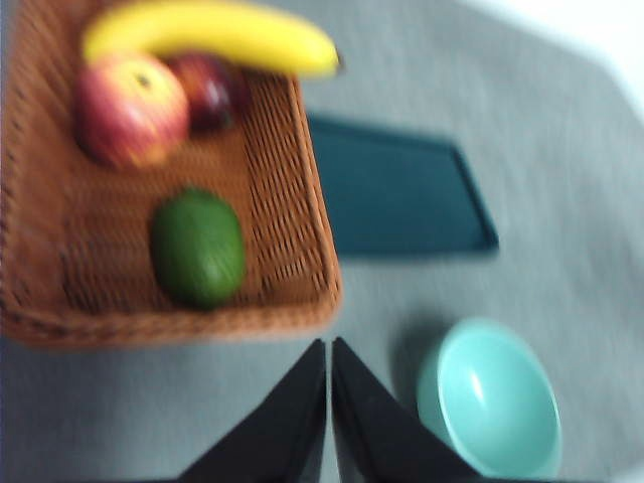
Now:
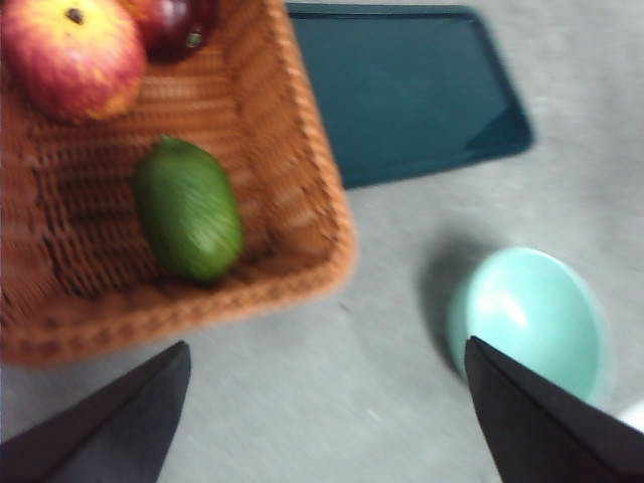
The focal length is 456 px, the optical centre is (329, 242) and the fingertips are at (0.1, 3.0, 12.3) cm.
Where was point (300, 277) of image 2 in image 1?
[290, 310]
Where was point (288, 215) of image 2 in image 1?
[282, 264]
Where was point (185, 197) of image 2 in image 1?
[204, 230]
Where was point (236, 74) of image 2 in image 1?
[255, 155]
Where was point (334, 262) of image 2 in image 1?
[322, 303]
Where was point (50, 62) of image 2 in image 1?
[116, 110]
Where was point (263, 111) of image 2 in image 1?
[273, 179]
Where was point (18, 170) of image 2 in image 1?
[57, 193]
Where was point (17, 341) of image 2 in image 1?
[29, 318]
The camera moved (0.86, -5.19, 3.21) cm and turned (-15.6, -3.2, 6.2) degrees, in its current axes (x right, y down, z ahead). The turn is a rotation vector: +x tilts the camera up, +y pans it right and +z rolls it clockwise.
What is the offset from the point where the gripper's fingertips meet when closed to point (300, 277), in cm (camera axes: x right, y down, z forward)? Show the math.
Match in image 1: (290, 310)
Lens distortion: small
With the camera's turn undone = (290, 310) rotated by (15.6, 3.2, -6.2) degrees = (317, 188)
Disparity in y = 188 - 277 = -89 px
Pixels from centre = 188 - 242 = -54 px
Depth = (focal length * move down - pixels from centre * move ahead) / disparity = (456 * (-5.19) - (-54) * 3.21) / (-89) = (-2366.64 - (-173.34)) / (-89) = -2193.3 / (-89) = 24.6 cm
Right of the camera = (x - centre x) * depth / focal length = (300 - 329) * 24.6 / 456 = -1.6 cm
Down from the camera = (y - centre y) * depth / focal length = (277 - 242) * 24.6 / 456 = 1.9 cm
From the fingertips = (right, down, depth) - fingertips = (-1.6, 1.9, 24.6) - (0.1, 3.0, 12.3) = (-1.7, -1.1, 12.3) cm
Would the fingertips close on that exact spot? no
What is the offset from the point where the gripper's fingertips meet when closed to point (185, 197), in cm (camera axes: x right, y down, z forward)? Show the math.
Match in image 1: (204, 230)
Lens distortion: small
With the camera's turn undone = (204, 230) rotated by (15.6, 3.2, -6.2) degrees = (219, 116)
Disparity in y = 116 - 197 = -81 px
Pixels from centre = 116 - 242 = -126 px
Depth = (focal length * move down - pixels from centre * move ahead) / disparity = (456 * (-5.19) - (-126) * 3.21) / (-81) = (-2366.64 - (-404.46)) / (-81) = -1962.18 / (-81) = 24.2 cm
Right of the camera = (x - centre x) * depth / focal length = (185 - 329) * 24.2 / 456 = -7.6 cm
Down from the camera = (y - centre y) * depth / focal length = (197 - 242) * 24.2 / 456 = -2.4 cm
From the fingertips = (right, down, depth) - fingertips = (-7.6, -2.4, 24.2) - (0.1, 3.0, 12.3) = (-7.7, -5.4, 11.9) cm
Would the fingertips close on that exact spot? no
